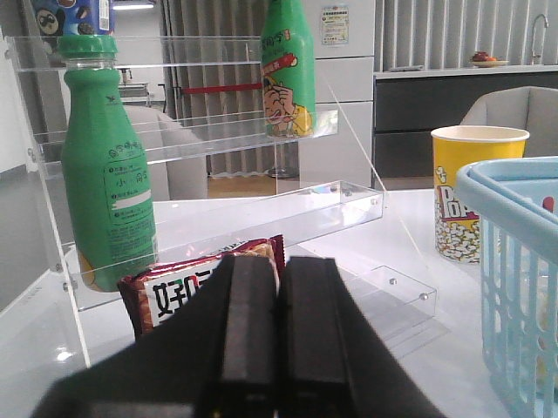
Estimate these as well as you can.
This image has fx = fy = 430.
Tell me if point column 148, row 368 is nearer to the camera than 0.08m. yes
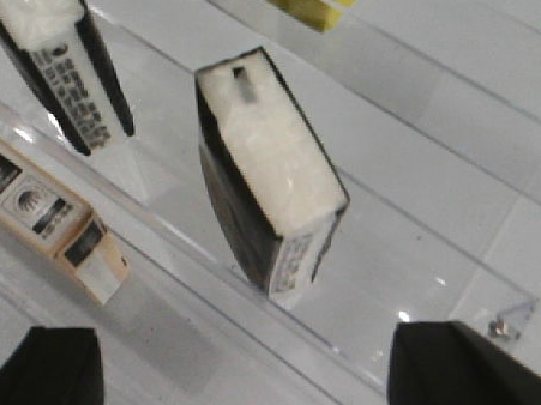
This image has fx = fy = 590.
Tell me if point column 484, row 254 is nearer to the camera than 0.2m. no
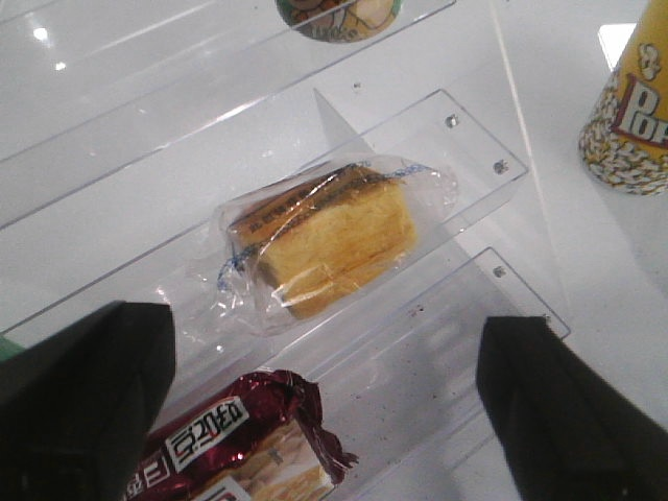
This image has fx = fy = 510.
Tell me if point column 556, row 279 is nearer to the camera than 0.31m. no
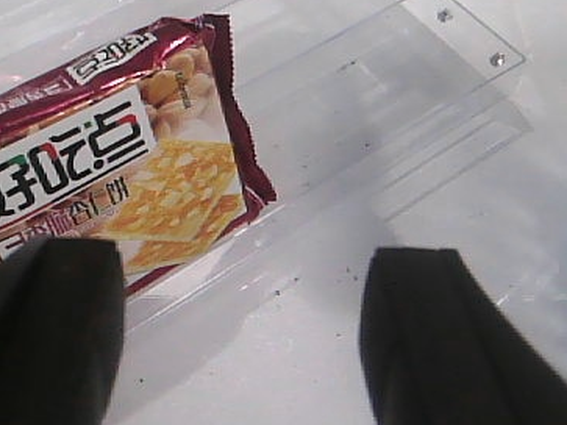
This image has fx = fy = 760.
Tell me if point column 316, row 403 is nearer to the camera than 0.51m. yes
